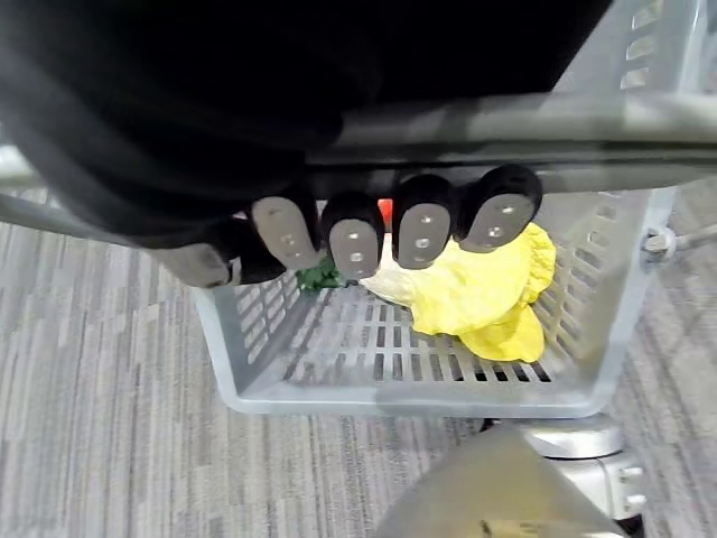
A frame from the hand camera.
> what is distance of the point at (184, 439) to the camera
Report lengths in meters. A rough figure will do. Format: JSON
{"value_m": 0.71}
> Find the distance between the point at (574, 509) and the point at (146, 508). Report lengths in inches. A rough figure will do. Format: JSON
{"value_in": 33}
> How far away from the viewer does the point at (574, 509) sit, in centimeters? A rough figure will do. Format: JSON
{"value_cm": 13}
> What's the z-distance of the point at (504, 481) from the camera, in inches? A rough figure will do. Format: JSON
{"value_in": 6}
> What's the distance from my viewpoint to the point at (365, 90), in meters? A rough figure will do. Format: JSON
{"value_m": 0.06}
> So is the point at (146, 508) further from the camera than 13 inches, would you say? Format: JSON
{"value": true}
